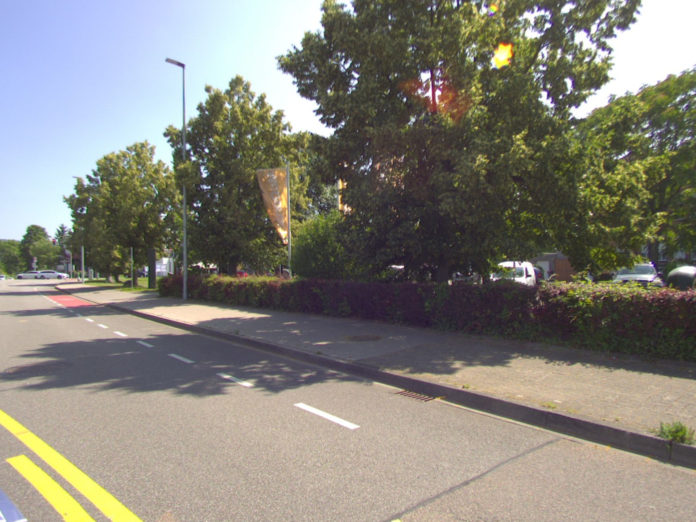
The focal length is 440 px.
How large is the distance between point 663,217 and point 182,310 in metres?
14.2

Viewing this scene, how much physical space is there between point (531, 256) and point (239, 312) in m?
8.93

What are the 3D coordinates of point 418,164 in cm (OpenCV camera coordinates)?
(156, -210, 1001)

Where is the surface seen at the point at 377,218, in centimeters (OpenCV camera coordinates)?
(76, -106, 1137)

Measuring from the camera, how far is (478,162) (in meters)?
8.34

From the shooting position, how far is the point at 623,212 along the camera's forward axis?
9.47m

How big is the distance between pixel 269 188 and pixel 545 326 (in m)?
14.4

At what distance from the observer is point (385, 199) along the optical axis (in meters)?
10.6

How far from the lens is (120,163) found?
106 feet

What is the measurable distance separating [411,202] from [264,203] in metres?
10.5

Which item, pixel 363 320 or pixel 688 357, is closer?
pixel 688 357

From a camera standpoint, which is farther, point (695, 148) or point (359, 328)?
point (695, 148)

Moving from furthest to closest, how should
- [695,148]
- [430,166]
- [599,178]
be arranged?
[695,148] > [430,166] > [599,178]

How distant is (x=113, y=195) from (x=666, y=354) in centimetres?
3595

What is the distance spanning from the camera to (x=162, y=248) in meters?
37.3

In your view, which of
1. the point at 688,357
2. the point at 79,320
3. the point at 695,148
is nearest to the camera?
the point at 688,357

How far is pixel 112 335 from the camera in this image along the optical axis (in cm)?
1054

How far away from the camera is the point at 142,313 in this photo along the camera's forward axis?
1481cm

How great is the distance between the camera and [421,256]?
41.8ft

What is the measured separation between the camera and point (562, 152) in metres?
9.15

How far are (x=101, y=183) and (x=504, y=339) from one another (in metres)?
33.3

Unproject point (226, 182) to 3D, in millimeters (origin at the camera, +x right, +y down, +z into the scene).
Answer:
(-5635, -3549, 20402)

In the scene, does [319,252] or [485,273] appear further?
[319,252]
